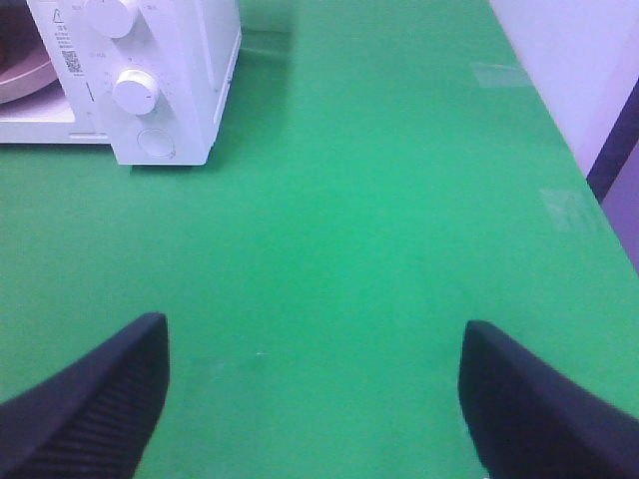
1. In the actual world, point 426,19 is how far from point 471,195?
As the crow flies, point 426,19 to point 471,195 is 374 mm.
2. ok so point 544,239 and point 426,19, which one is further away from the camera in this shot
Between point 544,239 and point 426,19, the more distant from the lens is point 426,19.
3. Out of point 517,337 and point 471,195, which is closer in?
From the camera's viewpoint, the closer of point 517,337 and point 471,195 is point 517,337.
4. How far away does point 271,462 sit from the point where this was shot?
Point 271,462 is at a depth of 335 mm.
5. Given point 450,154 and point 257,62, return the one closer to the camera.
In the depth comparison of point 450,154 and point 257,62, the closer one is point 450,154.
6. Can you measure point 257,62 to point 517,337?
The segment joining point 257,62 and point 517,337 has a length of 480 mm.
7. What's the length of the vector from point 450,154 to point 544,239?
Measured point to point, point 450,154 and point 544,239 are 138 mm apart.
